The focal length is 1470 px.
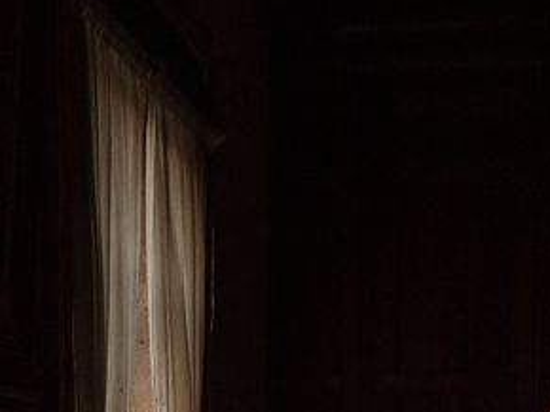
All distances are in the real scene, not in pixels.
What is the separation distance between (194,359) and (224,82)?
1.60 meters

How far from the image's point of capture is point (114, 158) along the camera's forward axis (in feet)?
15.7

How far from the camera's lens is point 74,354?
427 cm

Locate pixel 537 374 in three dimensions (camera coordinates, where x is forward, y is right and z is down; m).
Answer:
(8.39, 1.51, 0.97)

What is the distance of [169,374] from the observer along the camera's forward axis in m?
5.51

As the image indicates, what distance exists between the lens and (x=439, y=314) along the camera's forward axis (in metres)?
8.52

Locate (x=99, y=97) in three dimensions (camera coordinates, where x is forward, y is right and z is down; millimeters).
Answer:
(4629, -542, -335)

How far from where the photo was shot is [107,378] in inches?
177

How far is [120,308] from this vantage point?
4.69m

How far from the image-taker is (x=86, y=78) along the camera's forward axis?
4380mm

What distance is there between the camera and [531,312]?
8.42m

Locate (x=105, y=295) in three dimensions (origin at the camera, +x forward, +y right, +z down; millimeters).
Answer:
(4478, -510, 269)

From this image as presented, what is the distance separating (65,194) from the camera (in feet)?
13.8

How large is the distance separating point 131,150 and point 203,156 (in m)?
1.20
